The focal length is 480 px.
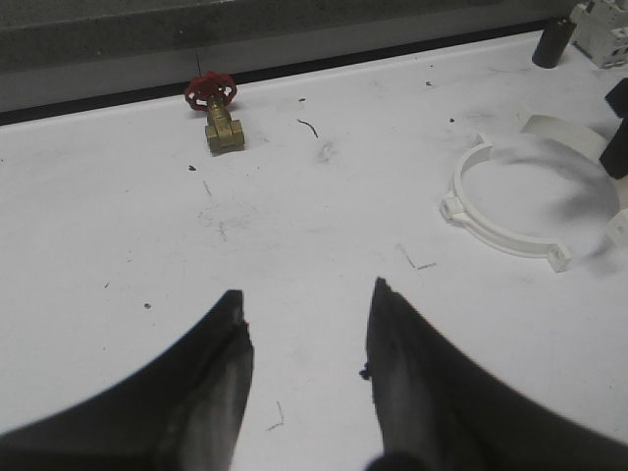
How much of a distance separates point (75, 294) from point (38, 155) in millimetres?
164

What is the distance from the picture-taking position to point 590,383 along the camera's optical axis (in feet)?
1.09

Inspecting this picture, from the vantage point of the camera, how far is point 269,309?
36.1cm

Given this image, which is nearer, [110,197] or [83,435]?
[83,435]

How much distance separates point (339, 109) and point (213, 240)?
20.6 centimetres

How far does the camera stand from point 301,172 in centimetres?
45.1

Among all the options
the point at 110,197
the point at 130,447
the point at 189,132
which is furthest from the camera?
the point at 189,132

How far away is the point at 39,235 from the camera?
0.40 meters

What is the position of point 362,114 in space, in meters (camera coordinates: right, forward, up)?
(0.050, 0.508, 0.105)

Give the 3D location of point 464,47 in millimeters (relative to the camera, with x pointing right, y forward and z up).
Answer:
(184, 594, 204)

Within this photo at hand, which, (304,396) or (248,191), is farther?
(248,191)

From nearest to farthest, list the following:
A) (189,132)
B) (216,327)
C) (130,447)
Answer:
(130,447)
(216,327)
(189,132)

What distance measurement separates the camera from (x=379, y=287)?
133 mm

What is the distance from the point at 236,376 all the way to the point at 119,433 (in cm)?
4.4

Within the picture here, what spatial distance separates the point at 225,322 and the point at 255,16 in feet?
1.42

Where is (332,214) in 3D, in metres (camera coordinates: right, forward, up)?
(0.015, 0.421, -0.001)

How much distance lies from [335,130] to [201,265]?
0.20 m

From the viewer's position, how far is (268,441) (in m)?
0.30

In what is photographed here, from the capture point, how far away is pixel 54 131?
1.547 ft

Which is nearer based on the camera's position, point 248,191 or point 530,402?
point 530,402

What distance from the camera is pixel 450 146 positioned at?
1.577 feet

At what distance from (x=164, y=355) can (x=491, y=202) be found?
0.40m

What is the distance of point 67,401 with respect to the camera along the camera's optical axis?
314mm
